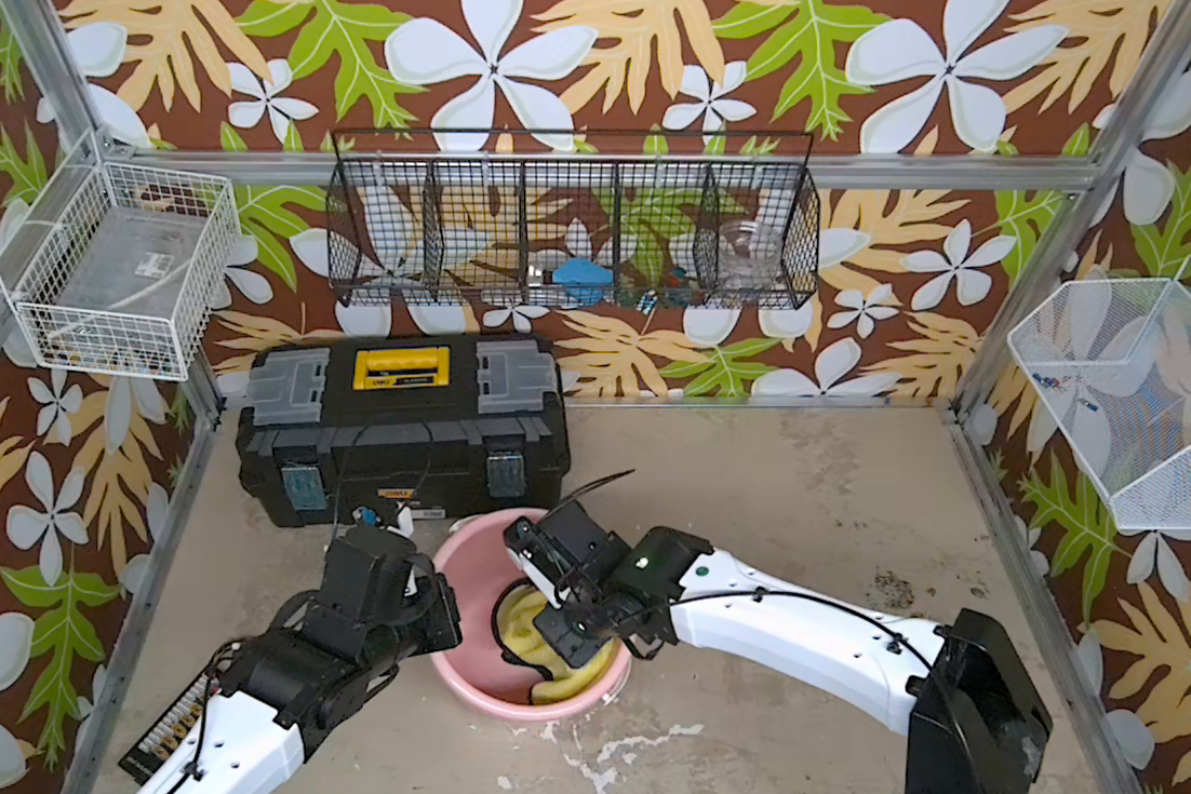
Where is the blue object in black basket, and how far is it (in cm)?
(586, 279), 96.3 cm
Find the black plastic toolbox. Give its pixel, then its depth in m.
(383, 425), 0.966 m
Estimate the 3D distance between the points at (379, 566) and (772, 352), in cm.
81.1
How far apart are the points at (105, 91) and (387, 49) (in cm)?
33.0
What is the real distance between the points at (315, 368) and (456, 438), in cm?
21.8
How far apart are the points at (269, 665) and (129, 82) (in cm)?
73.0
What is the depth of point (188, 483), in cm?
119.9
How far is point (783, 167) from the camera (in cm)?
92.8
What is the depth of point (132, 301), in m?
0.830
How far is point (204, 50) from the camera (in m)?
0.860
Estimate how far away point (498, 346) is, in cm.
106.3
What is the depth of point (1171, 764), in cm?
85.7
